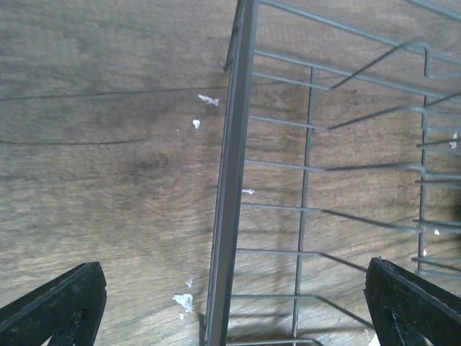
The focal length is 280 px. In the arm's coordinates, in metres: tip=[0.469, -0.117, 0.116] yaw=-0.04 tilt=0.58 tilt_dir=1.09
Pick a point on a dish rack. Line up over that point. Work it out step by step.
Dish rack: pixel (437, 106)
Where the gripper would land: (195, 238)
Gap right in the image ≈ 0.225 m
Gap up in the image ≈ 0.109 m
Image right, in the arm's axes = (cos(yaw), sin(yaw)) = (cos(-0.04), sin(-0.04)) = (0.999, -0.040)
Image up, in the arm's axes = (-sin(yaw), cos(yaw)) = (0.040, 0.999)
Move = gap right × image right + gap up × image up = 0.225 × (0.999, -0.040) + 0.109 × (0.040, 0.999) = (0.229, 0.100) m
New position = tip + move = (0.469, -0.117) + (0.229, 0.100) = (0.698, -0.017) m
Distance to move = √(0.229² + 0.100²) = 0.250 m
Lined up already (within 0.02 m)? 0.250 ≥ 0.02, so no
